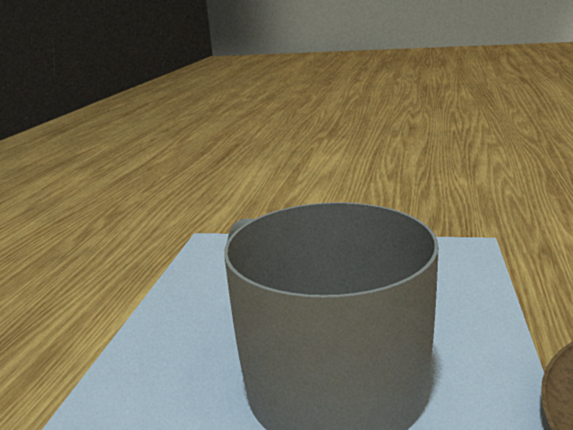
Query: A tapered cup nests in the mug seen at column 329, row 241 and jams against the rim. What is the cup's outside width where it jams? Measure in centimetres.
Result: 8.4
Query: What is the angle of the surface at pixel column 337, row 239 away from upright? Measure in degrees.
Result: 0
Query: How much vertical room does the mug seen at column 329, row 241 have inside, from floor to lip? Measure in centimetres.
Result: 7.0
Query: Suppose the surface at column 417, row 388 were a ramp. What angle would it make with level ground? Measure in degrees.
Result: 86
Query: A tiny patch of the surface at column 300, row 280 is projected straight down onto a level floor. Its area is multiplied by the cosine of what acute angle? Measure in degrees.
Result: 88
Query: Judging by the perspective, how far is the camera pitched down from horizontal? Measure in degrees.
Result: 23
